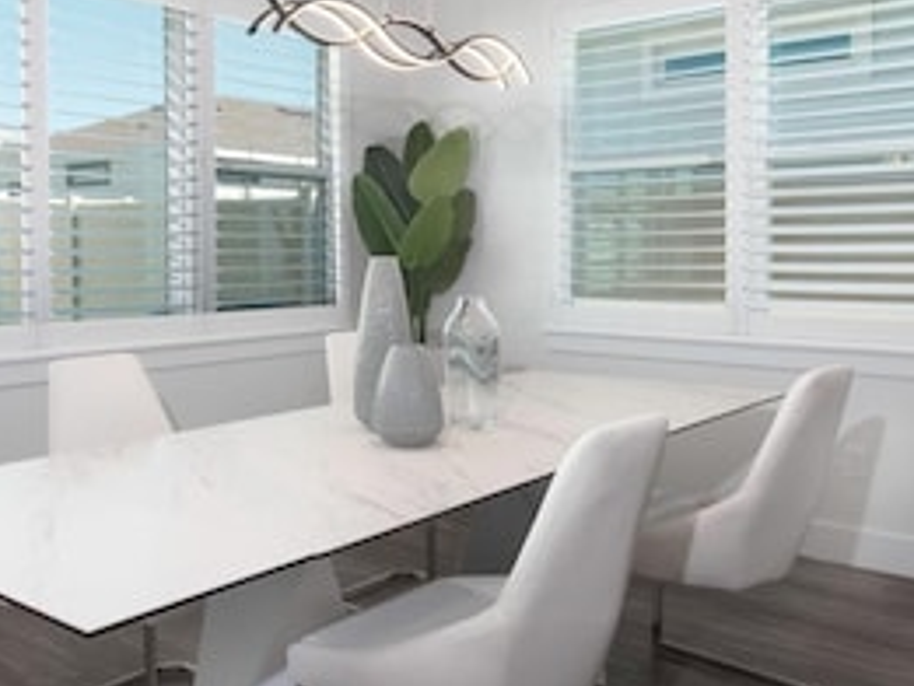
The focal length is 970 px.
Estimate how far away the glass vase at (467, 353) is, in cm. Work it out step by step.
Edge pixels: (471, 294), (471, 428)
Physical size ≈ 37.7 cm
Apparent size = 428 - 294 = 134 px
Distance from the camera = focal length * physical size / apparent size = 970 * 37.7 / 134 = 272.9 cm
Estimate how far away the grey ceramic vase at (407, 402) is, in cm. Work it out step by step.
Edge pixels: (407, 342), (407, 449)
Physical size ≈ 25.7 cm
Apparent size = 449 - 342 = 107 px
Distance from the camera = focal length * physical size / apparent size = 970 * 25.7 / 107 = 233.0 cm
